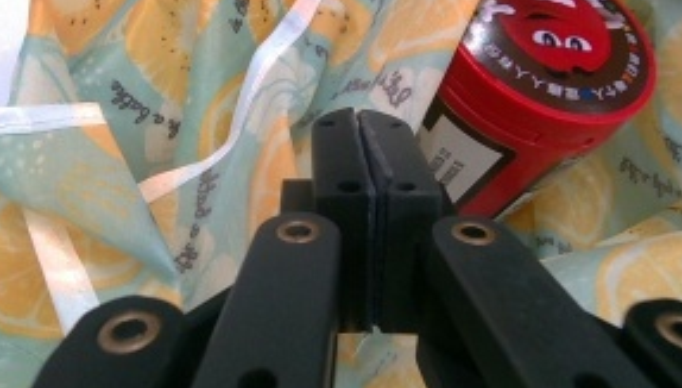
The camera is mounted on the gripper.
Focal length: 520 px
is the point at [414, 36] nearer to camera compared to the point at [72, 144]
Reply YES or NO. NO
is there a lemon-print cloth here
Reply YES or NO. YES
